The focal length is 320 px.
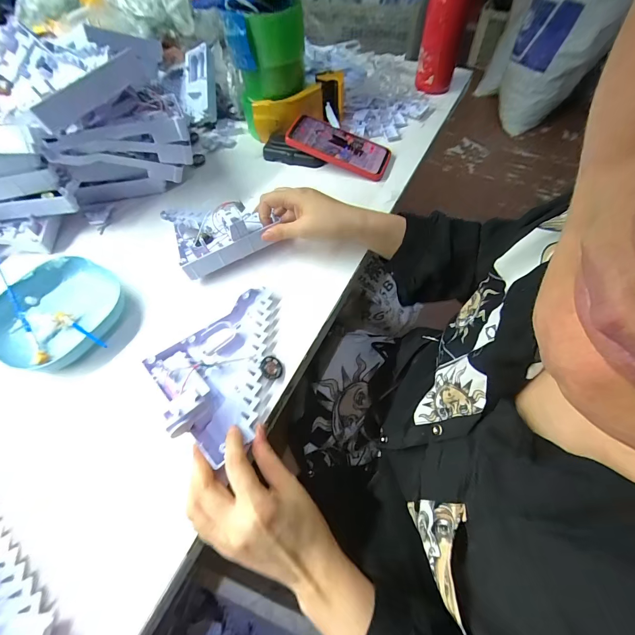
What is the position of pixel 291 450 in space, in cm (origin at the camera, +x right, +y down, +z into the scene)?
(-4.1, 20.8, 50.2)

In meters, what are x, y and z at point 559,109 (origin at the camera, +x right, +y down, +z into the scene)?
(1.225, -1.052, 1.616)

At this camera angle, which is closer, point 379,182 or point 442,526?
point 442,526

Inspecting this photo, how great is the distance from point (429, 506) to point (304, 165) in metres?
0.501

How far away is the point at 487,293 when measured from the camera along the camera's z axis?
321mm

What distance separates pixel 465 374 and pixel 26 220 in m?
0.592

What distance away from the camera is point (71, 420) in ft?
1.127

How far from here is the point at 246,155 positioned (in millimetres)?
549

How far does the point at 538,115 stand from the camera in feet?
5.262

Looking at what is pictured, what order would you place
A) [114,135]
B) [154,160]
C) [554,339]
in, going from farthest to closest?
[154,160], [114,135], [554,339]

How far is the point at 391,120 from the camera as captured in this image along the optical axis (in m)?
0.573

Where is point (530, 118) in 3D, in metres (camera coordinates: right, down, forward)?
(1.074, -1.005, 1.615)

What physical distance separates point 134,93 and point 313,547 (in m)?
0.599

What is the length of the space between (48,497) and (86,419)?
0.075 m

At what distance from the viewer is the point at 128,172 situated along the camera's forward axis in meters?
0.463

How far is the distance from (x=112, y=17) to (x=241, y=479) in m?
0.865

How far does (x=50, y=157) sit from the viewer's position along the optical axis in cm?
39.6

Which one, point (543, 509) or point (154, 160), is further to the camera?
point (154, 160)

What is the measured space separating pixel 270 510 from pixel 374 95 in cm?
65.8

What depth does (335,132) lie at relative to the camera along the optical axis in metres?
0.519

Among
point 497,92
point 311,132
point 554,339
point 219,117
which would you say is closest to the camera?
point 554,339

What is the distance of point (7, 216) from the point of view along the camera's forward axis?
43.8cm

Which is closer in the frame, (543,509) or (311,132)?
(543,509)
